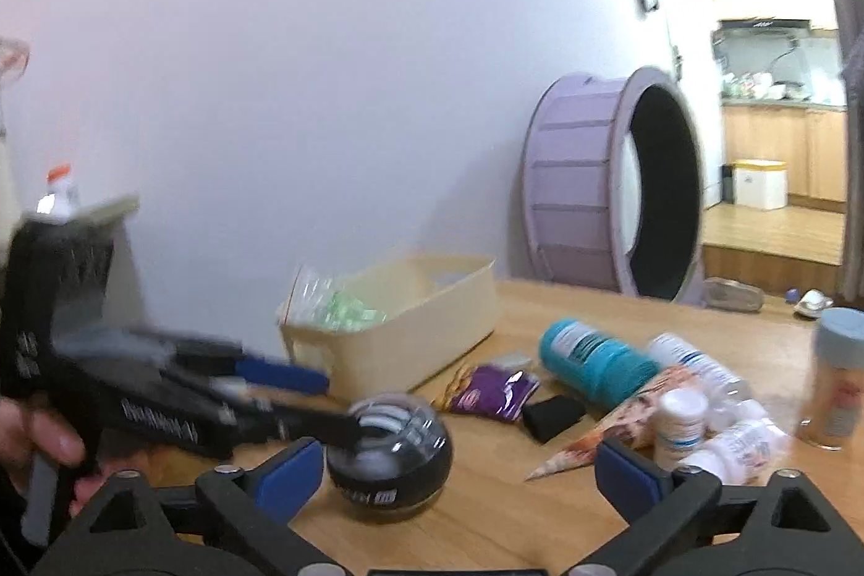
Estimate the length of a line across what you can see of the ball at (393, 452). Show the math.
Real span: about 6.8 cm
Edge pixels: (361, 507), (424, 402)
Span in pixels = sqrt((424 - 361)^2 + (507 - 402)^2) = 122 px
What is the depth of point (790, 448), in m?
0.23
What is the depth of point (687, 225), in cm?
158.0
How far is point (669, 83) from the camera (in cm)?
118.3
